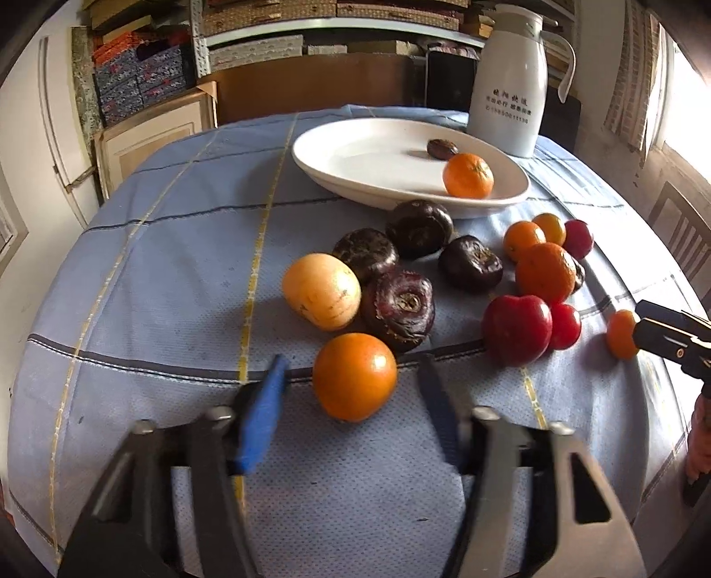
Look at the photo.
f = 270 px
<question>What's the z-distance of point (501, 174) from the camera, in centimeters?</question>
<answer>26.6 centimeters</answer>
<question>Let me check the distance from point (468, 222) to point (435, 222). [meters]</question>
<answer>0.080 meters</answer>
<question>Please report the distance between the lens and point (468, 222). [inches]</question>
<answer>8.8 inches</answer>
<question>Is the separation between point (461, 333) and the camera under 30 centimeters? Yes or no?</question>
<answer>Yes</answer>
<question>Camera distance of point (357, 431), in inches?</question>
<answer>4.6 inches</answer>
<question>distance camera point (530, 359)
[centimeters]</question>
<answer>11.7 centimeters</answer>
